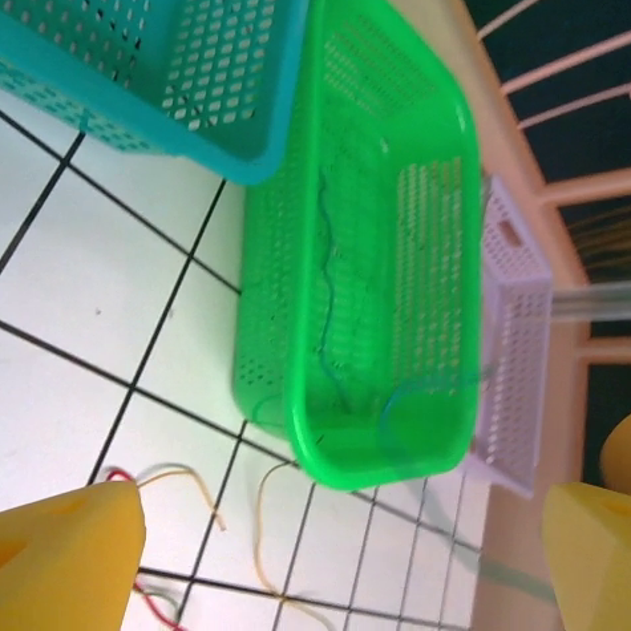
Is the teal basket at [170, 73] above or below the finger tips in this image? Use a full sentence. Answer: The teal basket at [170, 73] appears above the finger tips in the image.
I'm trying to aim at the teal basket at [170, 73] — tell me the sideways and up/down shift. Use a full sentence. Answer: The horizontal and vertical correction to target the teal basket at [170, 73] is 11.2 cm left and 6.2 cm up.
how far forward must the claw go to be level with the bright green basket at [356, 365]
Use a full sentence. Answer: The along-axis distance from the fingertips to the bright green basket at [356, 365] works out to 37.2 cm.
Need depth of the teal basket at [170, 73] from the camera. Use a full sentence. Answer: The camera depth at the teal basket at [170, 73] is 34.6 cm.
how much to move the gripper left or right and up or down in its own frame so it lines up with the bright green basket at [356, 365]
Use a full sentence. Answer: The in-plane displacement from the gripper axis to the bright green basket at [356, 365] amounts to 1.8 cm right and 20.2 cm down.
